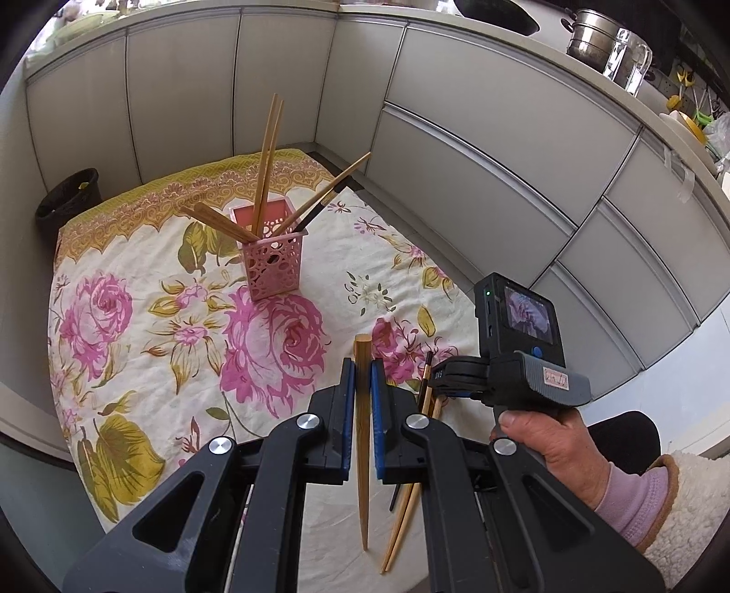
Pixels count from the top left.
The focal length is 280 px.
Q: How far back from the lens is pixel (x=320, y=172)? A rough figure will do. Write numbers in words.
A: fifty-six centimetres
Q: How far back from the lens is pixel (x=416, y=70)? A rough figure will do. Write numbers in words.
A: sixty-five centimetres
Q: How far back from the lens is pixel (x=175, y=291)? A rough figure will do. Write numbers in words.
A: thirty-two centimetres
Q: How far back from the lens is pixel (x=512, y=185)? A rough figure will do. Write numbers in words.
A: sixty-three centimetres
